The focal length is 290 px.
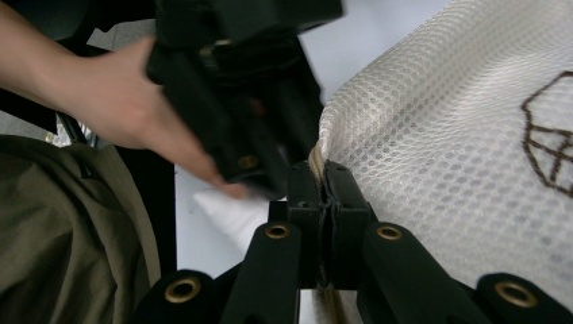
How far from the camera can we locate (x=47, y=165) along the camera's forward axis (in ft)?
1.148

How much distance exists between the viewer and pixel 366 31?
276mm

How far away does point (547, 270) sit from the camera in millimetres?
102

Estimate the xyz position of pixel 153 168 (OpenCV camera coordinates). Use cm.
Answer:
(-17.8, 0.8, 39.4)

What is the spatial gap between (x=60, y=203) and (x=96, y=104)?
0.766 ft

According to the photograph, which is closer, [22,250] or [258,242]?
[258,242]

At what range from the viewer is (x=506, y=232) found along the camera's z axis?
115 millimetres

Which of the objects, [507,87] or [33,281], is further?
[33,281]

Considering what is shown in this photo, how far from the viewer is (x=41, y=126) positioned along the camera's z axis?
3.455 ft

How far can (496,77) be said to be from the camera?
177 millimetres

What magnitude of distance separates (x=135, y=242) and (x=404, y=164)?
324 mm

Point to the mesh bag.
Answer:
[458, 147]

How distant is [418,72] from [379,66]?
24 millimetres

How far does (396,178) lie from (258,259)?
0.105m

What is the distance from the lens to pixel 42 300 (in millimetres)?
286

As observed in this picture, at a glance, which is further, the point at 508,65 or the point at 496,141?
the point at 508,65

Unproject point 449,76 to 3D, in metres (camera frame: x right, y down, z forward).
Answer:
(0.097, -0.051, 0.173)

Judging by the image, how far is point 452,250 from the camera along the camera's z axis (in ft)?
0.389
